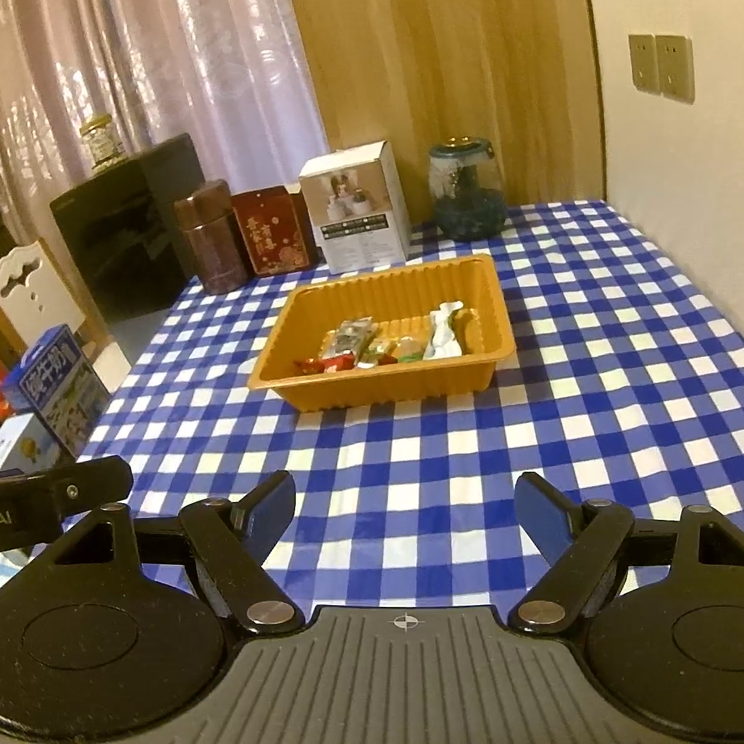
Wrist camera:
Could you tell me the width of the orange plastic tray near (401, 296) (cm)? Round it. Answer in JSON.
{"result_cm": 28}

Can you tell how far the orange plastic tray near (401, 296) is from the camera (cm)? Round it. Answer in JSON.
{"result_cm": 61}

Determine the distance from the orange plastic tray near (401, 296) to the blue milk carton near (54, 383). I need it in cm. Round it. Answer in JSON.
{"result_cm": 87}

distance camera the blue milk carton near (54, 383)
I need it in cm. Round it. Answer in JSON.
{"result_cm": 86}

